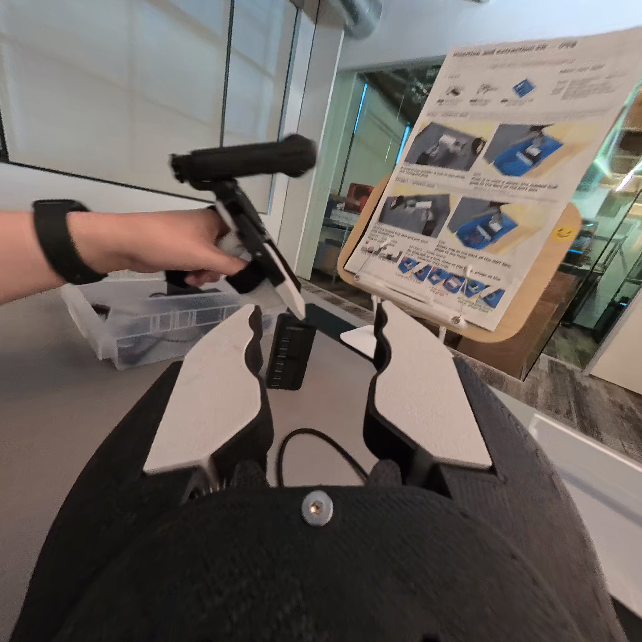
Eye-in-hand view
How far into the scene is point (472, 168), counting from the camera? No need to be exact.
0.4 metres.
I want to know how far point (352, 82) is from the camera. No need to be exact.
3.1 metres.
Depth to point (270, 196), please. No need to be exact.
3.4 metres.
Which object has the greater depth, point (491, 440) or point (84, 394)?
Point (84, 394).
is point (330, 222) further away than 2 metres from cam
Yes.
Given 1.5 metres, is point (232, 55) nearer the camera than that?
No.
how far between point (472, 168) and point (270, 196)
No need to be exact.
3.4 metres.
